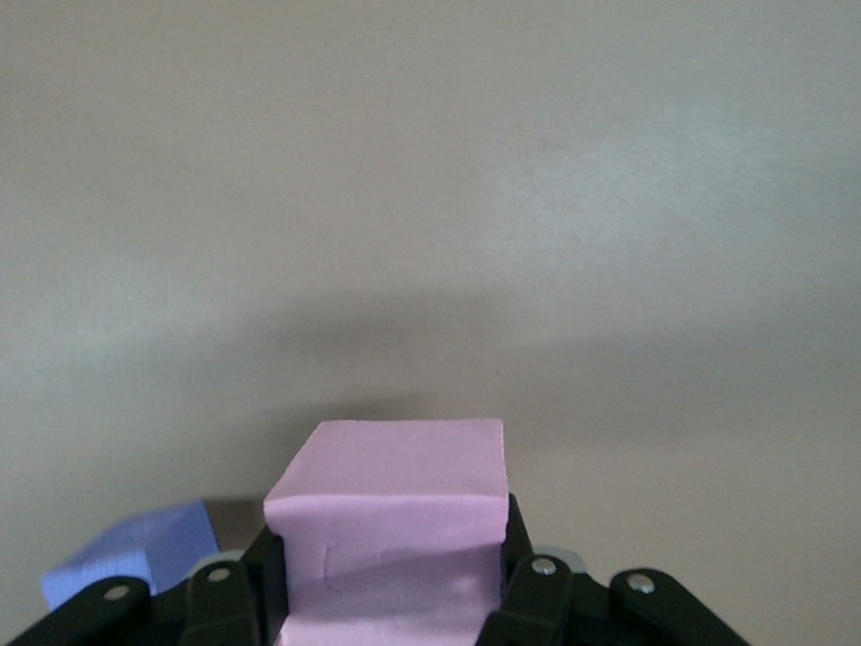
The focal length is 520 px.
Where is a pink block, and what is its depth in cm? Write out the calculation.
Location: (386, 510)
Edge pixels: (277, 532), (503, 532)
Apparent span = 503 − 277 = 226 px
Actual span ≈ 5.7 cm
Distance from the camera = focal length × actual span ÷ apparent span = 520 × 5.7 ÷ 226 = 13.1 cm
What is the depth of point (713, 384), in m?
0.289
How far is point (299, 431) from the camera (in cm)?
30.7
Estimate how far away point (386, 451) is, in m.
0.156
